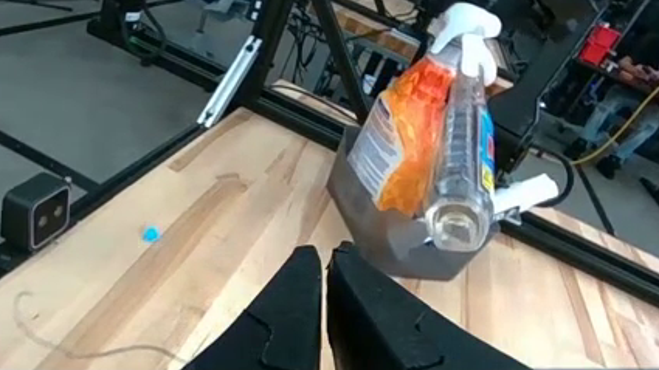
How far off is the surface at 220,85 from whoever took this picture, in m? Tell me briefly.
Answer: 0.695m, roughly.
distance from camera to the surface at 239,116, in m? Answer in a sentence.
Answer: The depth is 0.739m.
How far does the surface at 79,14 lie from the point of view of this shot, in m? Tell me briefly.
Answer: 3.075m.
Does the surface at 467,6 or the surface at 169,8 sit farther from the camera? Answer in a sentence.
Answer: The surface at 169,8 is further.
